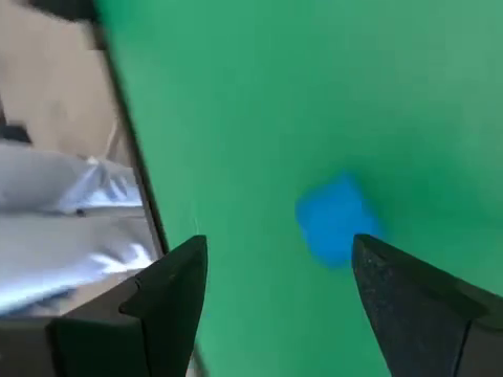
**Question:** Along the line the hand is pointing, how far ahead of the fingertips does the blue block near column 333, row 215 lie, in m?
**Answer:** Approximately 0.060 metres

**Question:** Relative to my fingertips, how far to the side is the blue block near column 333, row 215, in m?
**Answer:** Right 0.034 metres

